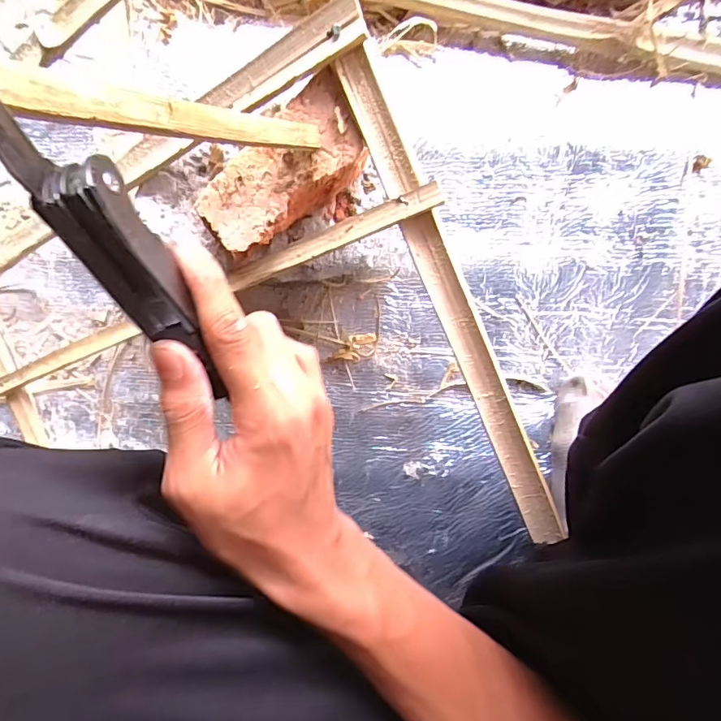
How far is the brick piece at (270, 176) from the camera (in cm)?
35.9
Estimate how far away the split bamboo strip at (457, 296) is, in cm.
33.9
